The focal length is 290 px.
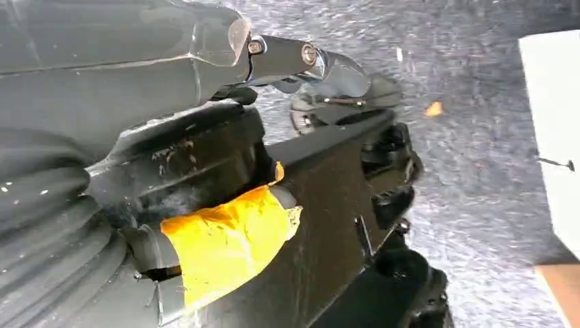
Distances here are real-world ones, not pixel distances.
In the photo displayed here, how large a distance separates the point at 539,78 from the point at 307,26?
0.407 metres

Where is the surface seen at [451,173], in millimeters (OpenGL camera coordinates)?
(323, -17, -603)

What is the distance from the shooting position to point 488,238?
2.078ft

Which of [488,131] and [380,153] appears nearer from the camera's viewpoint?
[380,153]

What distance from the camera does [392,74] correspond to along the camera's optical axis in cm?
56.5

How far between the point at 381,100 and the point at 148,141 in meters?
0.522

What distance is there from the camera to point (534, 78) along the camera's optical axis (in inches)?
18.57

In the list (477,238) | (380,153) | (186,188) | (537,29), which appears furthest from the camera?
(477,238)

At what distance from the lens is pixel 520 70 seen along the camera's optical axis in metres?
0.497

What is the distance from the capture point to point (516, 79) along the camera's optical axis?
0.503 m

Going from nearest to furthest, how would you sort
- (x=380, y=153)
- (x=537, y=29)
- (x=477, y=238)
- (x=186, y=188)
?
(x=186, y=188), (x=380, y=153), (x=537, y=29), (x=477, y=238)

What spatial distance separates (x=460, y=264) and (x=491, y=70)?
43.7 cm

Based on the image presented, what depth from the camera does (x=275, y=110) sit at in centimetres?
67.2

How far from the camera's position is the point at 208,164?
0.130 metres

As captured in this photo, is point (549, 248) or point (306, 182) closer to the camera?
point (306, 182)

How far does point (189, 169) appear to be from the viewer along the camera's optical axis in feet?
0.409

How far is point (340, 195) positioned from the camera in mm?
181

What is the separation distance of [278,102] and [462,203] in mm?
454

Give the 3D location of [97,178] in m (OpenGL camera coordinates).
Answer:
(-0.081, -0.005, -0.118)

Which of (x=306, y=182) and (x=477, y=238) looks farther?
(x=477, y=238)

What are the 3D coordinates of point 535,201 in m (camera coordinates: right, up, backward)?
(0.475, -0.072, -0.572)

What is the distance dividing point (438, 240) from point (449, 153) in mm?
218

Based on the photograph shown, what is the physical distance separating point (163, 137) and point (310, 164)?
78 millimetres
